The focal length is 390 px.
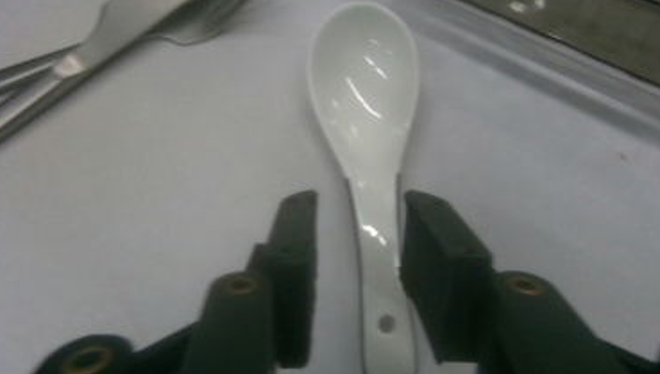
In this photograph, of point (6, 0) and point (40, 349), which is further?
point (6, 0)

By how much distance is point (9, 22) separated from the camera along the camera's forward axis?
0.617 feet

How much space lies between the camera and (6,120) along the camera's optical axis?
0.167 metres

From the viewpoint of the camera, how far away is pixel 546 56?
0.161 metres

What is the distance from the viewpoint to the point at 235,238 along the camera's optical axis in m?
0.145

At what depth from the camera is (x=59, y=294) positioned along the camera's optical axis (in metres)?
0.143

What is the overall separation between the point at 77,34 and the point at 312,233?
17.3cm

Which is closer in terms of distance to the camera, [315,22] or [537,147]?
[537,147]

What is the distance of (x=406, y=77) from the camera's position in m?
0.153

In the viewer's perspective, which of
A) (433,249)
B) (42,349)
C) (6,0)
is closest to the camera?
(433,249)

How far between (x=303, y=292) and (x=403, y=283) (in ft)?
0.108

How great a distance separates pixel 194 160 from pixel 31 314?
0.269ft

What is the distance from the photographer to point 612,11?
0.139 m

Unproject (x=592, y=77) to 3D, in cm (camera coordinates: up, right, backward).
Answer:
(4.4, 10.6, -15.7)

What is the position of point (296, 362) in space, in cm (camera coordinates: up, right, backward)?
(-3.4, -0.7, -7.5)

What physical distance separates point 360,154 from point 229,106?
2.36 inches

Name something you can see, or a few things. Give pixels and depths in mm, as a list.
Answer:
- white spoon (367, 151): 149 mm

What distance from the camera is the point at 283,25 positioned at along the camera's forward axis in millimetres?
176
